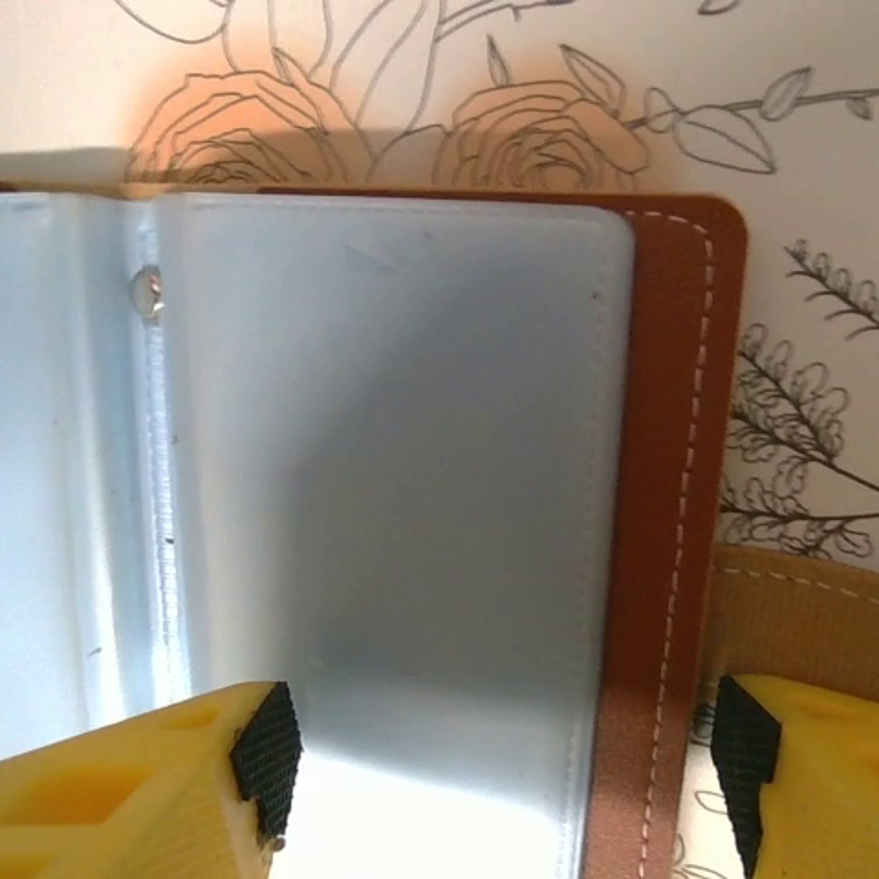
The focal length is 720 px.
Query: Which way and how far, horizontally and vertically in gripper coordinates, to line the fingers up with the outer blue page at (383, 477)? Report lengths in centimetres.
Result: left 1.5 cm / up 3.1 cm
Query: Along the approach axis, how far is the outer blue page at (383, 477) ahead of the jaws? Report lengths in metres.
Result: 0.006 m
